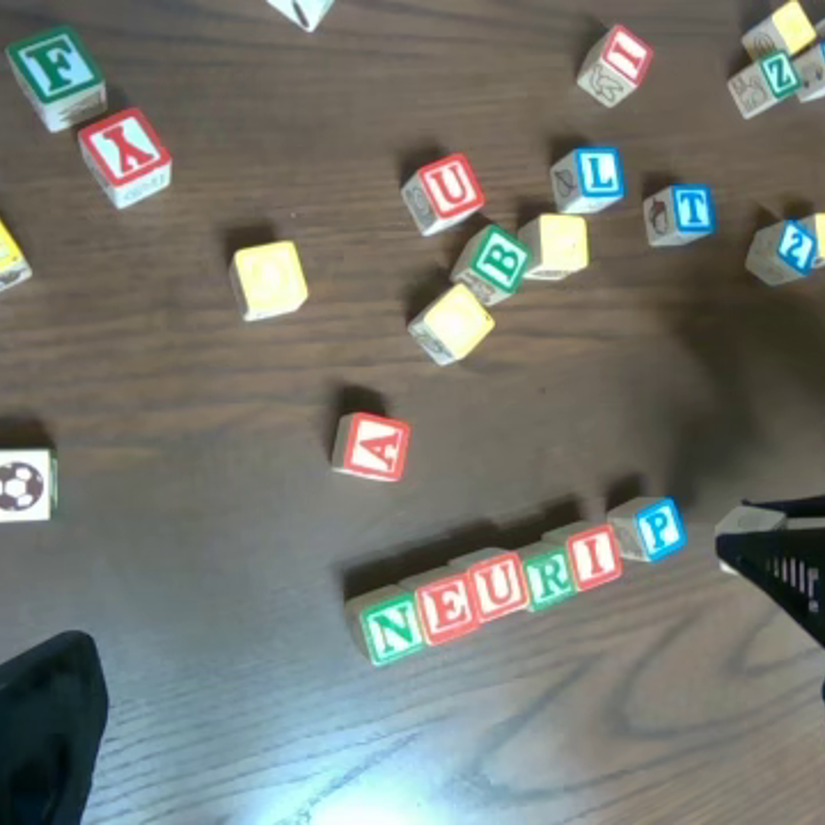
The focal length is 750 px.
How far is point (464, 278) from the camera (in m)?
0.420
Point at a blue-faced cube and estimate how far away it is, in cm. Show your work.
Location: (587, 182)
Edge pixels: (552, 186), (623, 174)
Size in pixels = √((623 − 552)² + (186 − 174)²) = 72 px
Real size ≈ 4.2 cm
Depth = focal length × real size ÷ size in pixels = 750 × 4.2 ÷ 72 = 43.8 cm
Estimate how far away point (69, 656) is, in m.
0.092
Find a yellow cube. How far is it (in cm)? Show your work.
Location: (266, 278)
Edge pixels: (259, 245), (276, 314)
Size in pixels = √((276 − 259)² + (314 − 245)²) = 71 px
Real size ≈ 3.4 cm
Depth = focal length × real size ÷ size in pixels = 750 × 3.4 ÷ 71 = 35.9 cm
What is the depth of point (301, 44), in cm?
41.1
